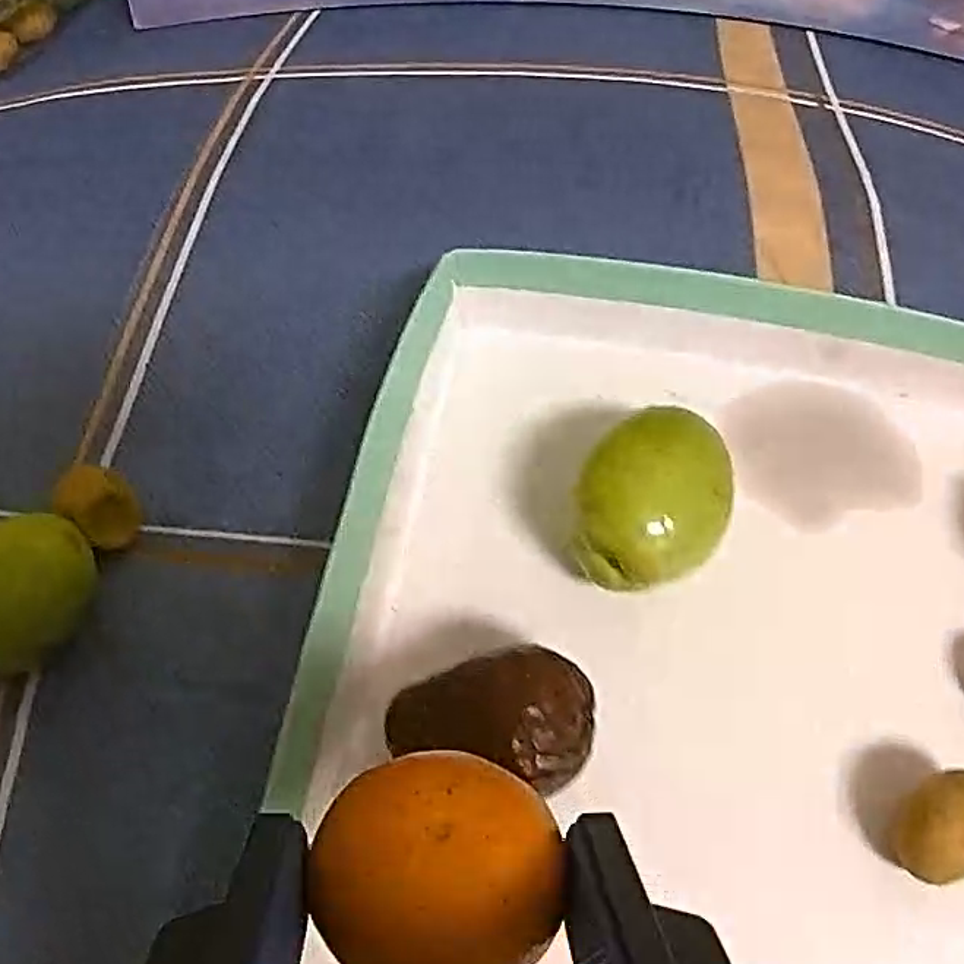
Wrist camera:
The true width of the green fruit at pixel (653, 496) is 3.8 centimeters.
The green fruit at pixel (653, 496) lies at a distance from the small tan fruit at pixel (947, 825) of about 9.9 centimeters.
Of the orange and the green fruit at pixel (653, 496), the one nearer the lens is the orange.
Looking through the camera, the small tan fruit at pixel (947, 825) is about 16.7 centimeters away.
